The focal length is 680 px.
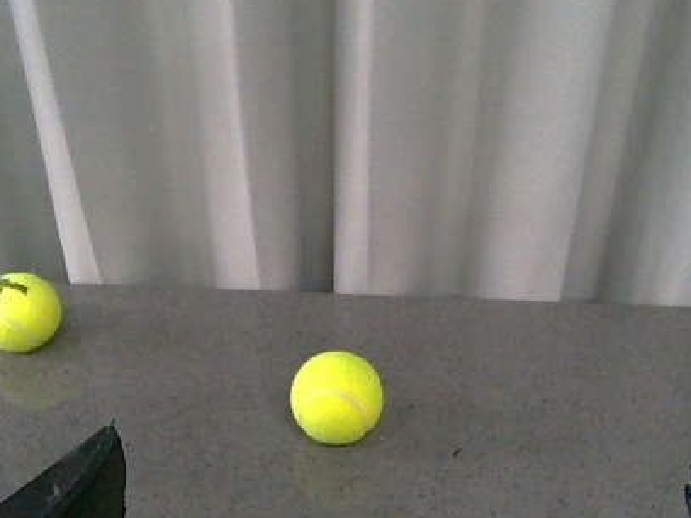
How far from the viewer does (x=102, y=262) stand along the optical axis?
0.69 m

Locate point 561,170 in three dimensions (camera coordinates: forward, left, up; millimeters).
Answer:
(625, -197, 80)

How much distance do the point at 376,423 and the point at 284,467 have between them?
8.4 centimetres

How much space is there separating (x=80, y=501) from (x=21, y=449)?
46.7 cm

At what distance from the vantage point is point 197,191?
0.68m

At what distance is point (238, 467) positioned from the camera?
1.549 feet

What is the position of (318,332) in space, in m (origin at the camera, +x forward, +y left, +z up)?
(0.640, 0.026, -0.070)

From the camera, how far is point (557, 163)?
62.3 centimetres

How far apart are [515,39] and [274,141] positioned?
23.0 centimetres

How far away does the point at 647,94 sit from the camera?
63.1 cm

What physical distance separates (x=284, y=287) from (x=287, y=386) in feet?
0.58

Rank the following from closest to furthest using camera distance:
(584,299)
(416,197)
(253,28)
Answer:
(253,28)
(416,197)
(584,299)

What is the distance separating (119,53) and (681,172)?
532 millimetres

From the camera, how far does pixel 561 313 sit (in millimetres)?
678

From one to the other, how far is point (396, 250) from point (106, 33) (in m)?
0.33

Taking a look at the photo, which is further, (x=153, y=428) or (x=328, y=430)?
(x=153, y=428)

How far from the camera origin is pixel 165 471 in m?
0.47

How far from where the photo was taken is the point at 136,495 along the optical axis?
44.7 cm

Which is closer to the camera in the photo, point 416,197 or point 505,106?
point 505,106

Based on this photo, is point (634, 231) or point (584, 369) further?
point (634, 231)

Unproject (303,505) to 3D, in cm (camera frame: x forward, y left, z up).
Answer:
(44.2, 2.8, -16.4)

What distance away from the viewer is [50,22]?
0.57 meters

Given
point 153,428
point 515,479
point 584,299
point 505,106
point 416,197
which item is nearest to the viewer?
point 515,479
